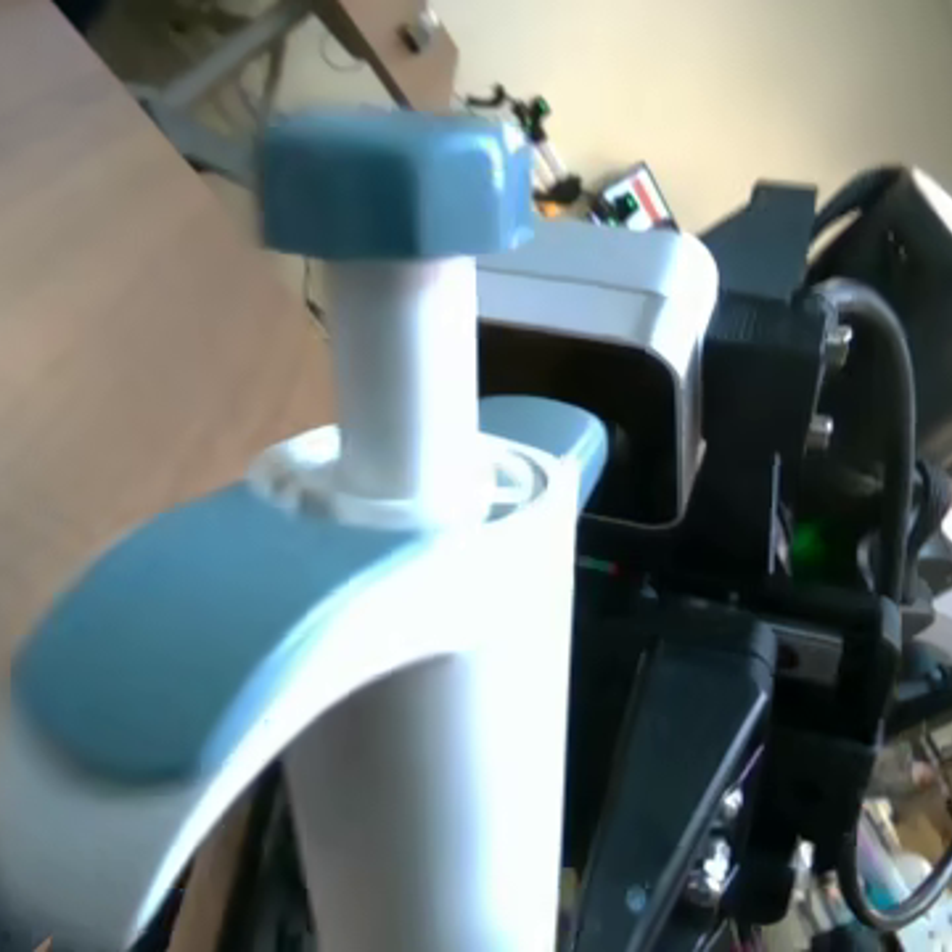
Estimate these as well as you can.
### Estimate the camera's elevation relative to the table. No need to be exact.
0.34 m

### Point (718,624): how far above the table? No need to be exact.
0.32 m

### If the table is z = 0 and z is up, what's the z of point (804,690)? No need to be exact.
0.33 m

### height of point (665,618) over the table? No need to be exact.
0.31 m

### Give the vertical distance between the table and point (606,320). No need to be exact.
0.33 m

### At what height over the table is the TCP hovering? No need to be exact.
0.31 m

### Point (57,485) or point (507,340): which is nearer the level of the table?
point (57,485)

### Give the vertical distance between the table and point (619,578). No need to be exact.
0.31 m

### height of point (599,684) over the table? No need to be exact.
0.29 m

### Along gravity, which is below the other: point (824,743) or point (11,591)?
point (11,591)

